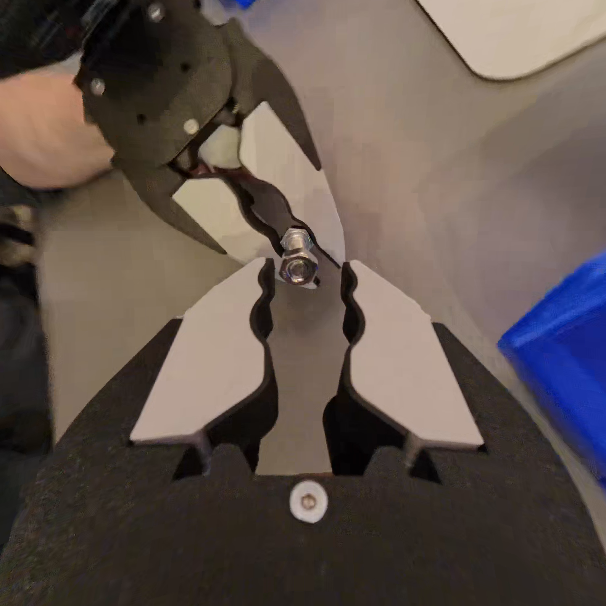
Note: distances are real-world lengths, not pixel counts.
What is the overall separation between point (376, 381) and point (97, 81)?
0.171 meters

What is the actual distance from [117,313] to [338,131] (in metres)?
0.259

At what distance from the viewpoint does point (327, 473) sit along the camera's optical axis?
19.2cm

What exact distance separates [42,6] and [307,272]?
4.45 inches

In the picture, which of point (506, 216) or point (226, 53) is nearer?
point (226, 53)

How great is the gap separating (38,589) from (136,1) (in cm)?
18.2

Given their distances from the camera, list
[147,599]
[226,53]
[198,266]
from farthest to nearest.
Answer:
[198,266] > [226,53] > [147,599]

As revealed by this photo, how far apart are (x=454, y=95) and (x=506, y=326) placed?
169 millimetres

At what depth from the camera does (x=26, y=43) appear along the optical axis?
0.250 feet

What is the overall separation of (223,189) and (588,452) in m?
0.194

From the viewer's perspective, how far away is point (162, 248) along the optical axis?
29.2 cm

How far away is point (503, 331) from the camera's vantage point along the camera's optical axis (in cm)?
17.2

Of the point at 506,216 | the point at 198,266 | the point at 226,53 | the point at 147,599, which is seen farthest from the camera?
the point at 198,266

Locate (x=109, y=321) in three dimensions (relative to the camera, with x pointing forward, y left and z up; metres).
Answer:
(0.296, 0.185, -0.017)

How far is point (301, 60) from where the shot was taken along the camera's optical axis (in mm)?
280

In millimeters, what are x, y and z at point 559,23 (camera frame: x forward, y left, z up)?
(194, -170, 186)

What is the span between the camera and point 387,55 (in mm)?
245

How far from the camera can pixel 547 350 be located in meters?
0.121

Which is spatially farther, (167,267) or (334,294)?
(167,267)

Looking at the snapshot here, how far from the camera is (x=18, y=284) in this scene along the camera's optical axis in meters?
0.411

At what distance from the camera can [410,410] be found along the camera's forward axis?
6.8 cm

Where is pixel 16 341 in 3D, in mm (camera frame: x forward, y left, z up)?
(305, 279, -36)
